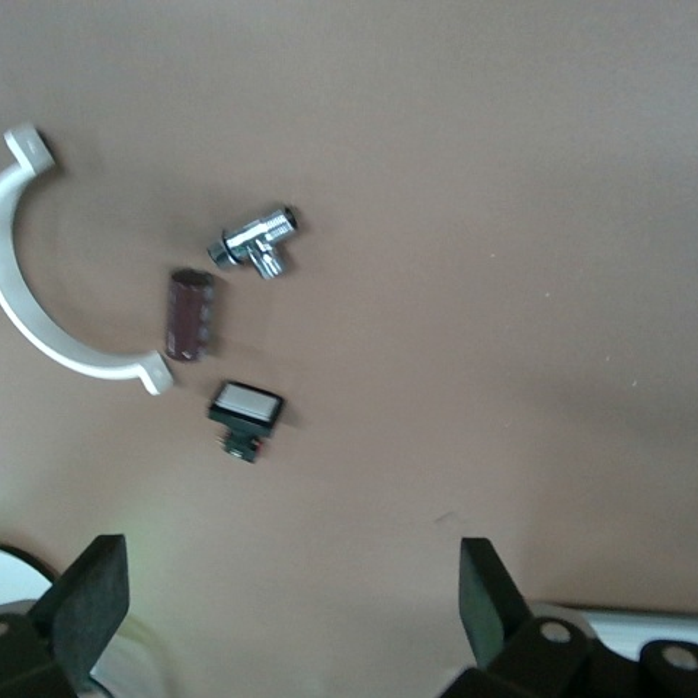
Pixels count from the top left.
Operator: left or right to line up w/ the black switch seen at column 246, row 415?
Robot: The answer is left.
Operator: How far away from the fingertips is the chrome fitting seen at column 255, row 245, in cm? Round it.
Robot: Approximately 24 cm.
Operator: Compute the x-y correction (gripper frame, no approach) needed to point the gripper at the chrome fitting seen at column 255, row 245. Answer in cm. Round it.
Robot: Move 4 cm left and 11 cm up.
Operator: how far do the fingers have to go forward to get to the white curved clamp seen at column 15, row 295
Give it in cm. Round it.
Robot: I'd say 26 cm.
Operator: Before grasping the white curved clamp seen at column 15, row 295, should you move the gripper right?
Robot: no
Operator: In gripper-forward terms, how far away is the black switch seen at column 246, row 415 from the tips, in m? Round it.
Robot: I'd say 0.24 m.
